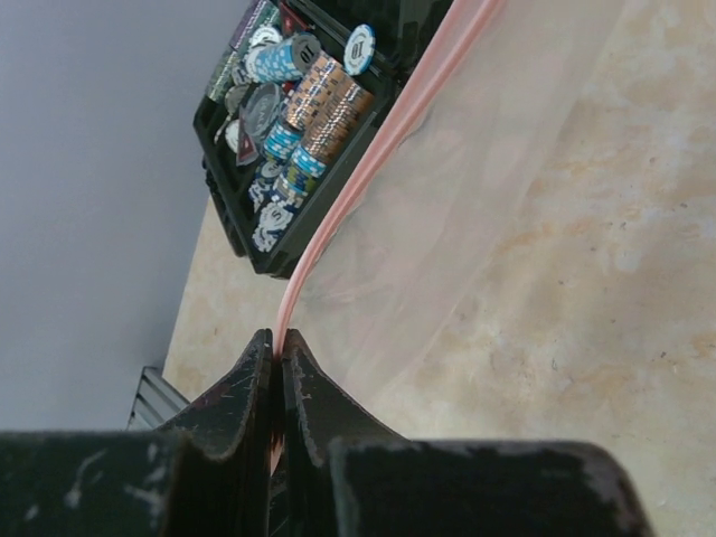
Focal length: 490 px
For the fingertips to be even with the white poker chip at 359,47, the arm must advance 12.5 inches.
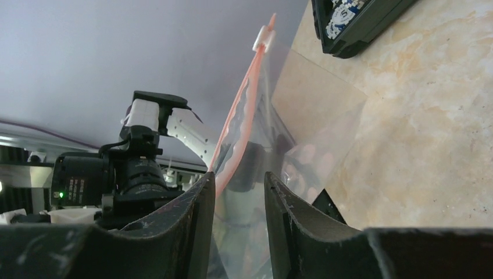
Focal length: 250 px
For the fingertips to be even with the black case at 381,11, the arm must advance 9.6 inches.
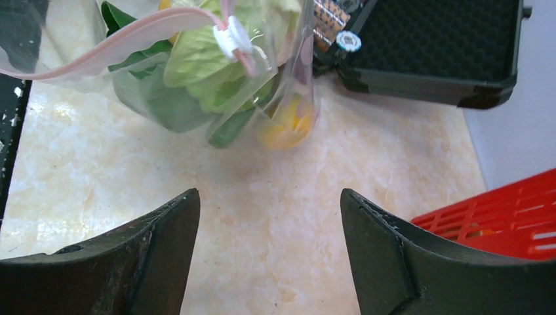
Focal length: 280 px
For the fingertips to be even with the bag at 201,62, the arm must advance 2.5 inches.
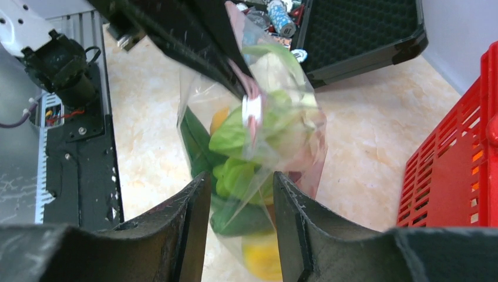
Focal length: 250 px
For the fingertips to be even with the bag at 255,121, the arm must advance 0.4 inches.
